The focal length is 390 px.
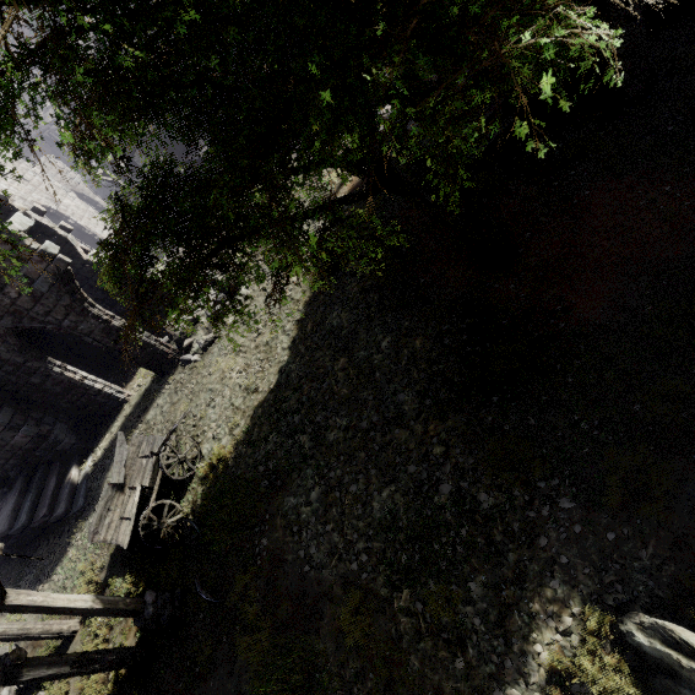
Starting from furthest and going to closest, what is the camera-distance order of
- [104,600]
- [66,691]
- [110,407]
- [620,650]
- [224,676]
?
[110,407] → [66,691] → [104,600] → [224,676] → [620,650]

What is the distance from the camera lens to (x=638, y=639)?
428 cm

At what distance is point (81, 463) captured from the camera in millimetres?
15081

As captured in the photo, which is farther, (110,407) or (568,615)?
(110,407)

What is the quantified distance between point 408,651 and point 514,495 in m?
3.02

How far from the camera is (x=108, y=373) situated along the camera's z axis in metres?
17.9

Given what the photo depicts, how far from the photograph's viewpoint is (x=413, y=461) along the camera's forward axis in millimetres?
7699

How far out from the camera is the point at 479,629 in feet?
18.5

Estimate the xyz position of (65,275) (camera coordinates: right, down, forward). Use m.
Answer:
(-8.38, -2.10, 12.10)

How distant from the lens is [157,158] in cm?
785

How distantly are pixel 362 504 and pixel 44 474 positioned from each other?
13665 mm

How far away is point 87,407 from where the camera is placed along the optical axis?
15385mm

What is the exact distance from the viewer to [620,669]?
4.57 metres

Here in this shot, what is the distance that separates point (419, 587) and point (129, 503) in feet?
29.0

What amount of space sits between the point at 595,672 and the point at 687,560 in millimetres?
1829

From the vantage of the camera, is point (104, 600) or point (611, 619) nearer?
point (611, 619)

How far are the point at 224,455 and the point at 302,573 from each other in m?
4.23

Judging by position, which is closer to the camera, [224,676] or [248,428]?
[224,676]

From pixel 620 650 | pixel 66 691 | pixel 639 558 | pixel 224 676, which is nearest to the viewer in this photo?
pixel 620 650

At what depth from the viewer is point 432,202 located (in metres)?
7.81

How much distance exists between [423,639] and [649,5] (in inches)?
602

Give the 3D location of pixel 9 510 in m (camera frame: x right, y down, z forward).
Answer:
(-11.74, 5.72, 13.79)

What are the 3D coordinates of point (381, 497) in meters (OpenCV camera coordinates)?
(0.70, 3.02, 7.71)
